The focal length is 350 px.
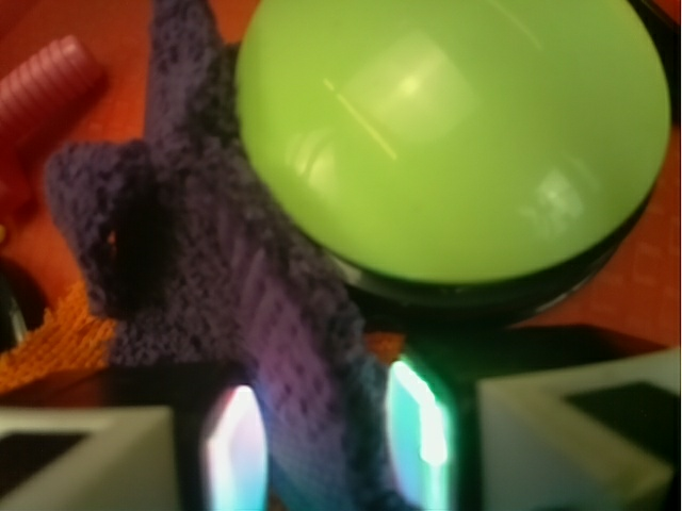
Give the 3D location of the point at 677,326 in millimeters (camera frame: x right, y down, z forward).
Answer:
(76, 14, 67)

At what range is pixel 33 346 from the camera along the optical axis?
73 mm

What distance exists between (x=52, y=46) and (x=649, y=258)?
0.557 feet

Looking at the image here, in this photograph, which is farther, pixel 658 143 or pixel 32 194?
pixel 32 194

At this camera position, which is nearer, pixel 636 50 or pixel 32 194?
pixel 636 50

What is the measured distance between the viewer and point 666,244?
70 millimetres

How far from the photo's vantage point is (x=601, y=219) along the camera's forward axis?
0.043 metres

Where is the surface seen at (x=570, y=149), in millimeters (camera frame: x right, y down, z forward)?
(33, -15, 44)

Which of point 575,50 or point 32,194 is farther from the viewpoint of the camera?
point 32,194

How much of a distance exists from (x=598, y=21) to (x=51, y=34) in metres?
0.180

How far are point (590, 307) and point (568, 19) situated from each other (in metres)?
0.055

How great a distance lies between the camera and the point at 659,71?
0.045 meters

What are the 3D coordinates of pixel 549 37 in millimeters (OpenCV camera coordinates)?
(33, -32, 47)

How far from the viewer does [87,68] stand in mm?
103

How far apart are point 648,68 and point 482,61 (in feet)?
0.084

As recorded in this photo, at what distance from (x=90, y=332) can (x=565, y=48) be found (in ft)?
0.344

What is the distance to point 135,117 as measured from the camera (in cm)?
10.6

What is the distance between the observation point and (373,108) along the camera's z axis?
0.163 ft

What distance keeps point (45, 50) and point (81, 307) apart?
8.4cm

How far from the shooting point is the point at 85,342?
7.7cm

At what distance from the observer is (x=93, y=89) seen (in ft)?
0.368
